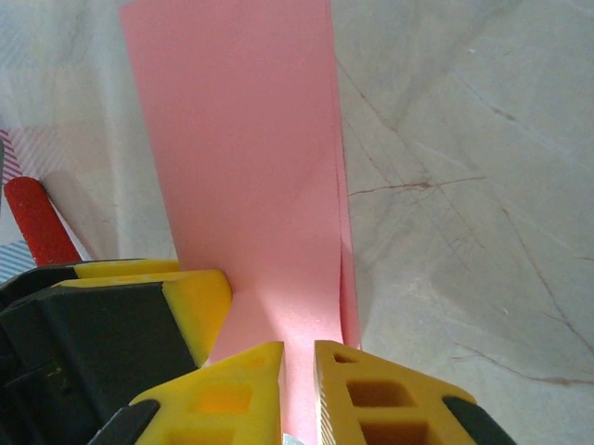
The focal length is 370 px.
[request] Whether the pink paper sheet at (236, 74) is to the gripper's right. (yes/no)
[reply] No
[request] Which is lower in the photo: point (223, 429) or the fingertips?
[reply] Point (223, 429) is lower in the photo.
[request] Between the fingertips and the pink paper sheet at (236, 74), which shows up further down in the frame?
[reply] The fingertips are further down in the frame.
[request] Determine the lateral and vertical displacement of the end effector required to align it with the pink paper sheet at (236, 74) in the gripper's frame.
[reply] Go 2.2 centimetres to the left and 6.3 centimetres up.
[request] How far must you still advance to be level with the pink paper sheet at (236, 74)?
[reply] 7.0 centimetres more.
